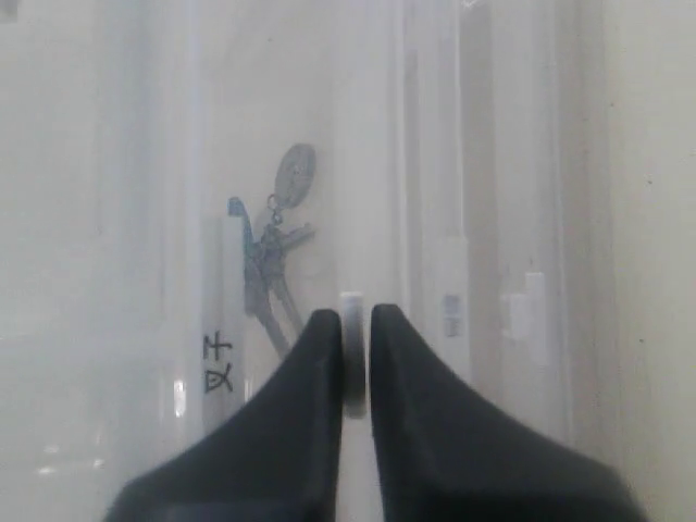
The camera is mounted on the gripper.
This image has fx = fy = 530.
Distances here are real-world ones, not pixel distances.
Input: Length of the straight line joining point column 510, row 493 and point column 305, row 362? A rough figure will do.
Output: About 0.05 m
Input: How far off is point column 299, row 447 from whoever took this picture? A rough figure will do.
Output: About 0.06 m
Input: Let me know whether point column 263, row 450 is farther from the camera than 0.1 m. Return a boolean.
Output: False
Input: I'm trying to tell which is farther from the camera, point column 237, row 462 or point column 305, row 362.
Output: Point column 305, row 362
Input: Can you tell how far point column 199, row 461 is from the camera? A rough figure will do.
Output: About 0.06 m
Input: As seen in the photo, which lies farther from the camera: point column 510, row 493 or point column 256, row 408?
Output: Point column 256, row 408
